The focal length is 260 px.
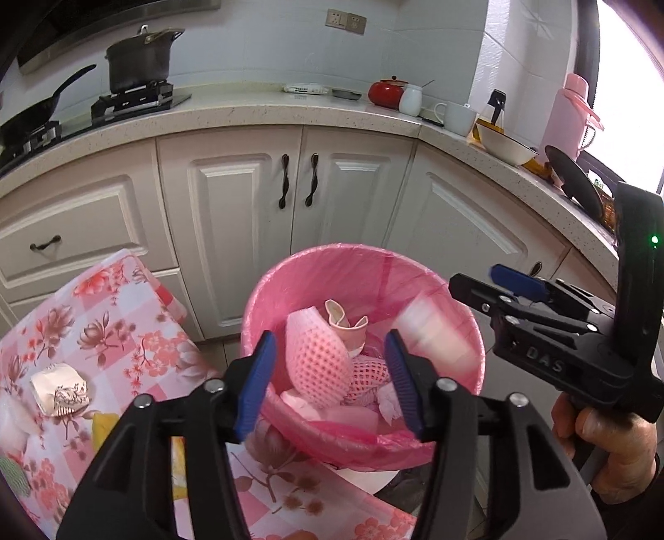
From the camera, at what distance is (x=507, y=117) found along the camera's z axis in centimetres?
68.6

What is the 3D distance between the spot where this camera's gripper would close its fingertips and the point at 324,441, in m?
0.077

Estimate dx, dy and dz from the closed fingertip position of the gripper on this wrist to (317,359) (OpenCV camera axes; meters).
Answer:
(-0.014, 0.062, 0.146)

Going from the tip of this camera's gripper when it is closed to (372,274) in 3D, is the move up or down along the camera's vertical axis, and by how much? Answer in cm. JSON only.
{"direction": "up", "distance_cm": 3.3}

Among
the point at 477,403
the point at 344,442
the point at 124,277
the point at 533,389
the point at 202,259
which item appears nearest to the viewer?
the point at 477,403

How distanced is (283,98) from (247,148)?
198mm

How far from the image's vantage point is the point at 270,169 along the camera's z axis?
1.616ft

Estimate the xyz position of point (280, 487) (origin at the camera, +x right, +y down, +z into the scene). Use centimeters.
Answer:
(-4.3, 18.3, 15.9)

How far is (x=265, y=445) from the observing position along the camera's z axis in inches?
7.34

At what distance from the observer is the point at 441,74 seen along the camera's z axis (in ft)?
2.057

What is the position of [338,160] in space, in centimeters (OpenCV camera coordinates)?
(1.9, -25.4, 54.1)

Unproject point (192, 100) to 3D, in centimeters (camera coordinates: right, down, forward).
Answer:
(-35.8, -44.7, 47.8)

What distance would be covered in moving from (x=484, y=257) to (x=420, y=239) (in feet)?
0.689

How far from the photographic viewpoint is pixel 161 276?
0.543 metres

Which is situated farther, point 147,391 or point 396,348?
point 147,391

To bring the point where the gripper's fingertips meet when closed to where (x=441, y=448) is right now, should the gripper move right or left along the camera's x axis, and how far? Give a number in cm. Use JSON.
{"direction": "right", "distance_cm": 2.9}

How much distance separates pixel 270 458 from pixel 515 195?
0.502 m

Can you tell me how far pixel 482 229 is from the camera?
455 mm

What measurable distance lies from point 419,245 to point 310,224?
11.51 inches

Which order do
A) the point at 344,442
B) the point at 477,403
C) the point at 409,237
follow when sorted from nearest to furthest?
1. the point at 477,403
2. the point at 344,442
3. the point at 409,237

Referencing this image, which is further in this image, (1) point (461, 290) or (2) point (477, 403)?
(1) point (461, 290)

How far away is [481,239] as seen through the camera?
45.9 centimetres

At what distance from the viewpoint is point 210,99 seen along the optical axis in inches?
18.24

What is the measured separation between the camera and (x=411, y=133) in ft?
1.697

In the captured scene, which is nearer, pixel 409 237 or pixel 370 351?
pixel 370 351

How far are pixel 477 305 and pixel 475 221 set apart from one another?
41.2 centimetres

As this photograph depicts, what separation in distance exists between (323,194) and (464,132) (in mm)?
447
